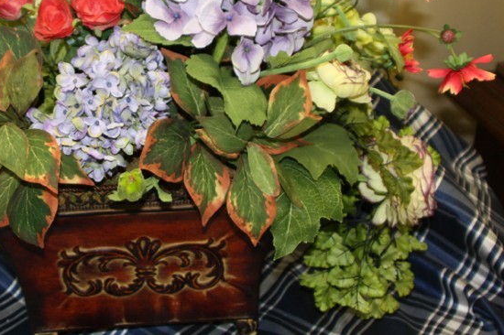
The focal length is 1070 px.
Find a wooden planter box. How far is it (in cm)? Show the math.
Position in the image: (136, 270)
Edges: (16, 270), (259, 270)
Apparent size = 259 - 16 = 243 px
Actual size ≈ 26.1 cm
Distance from the camera = focal length · actual size / apparent size = 1070 · 26.1 / 243 = 114.9 cm
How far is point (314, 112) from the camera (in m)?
1.036
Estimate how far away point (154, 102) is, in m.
1.047
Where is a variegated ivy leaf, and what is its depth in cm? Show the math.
Position in the image: (309, 210)
Edges: (275, 257), (329, 171)
Apparent size = √((329 - 275)² + (257 - 171)²) = 102 px
Actual size ≈ 10.1 cm
Distance from the camera = focal length · actual size / apparent size = 1070 · 10.1 / 102 = 106.0 cm
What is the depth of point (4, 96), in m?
1.022
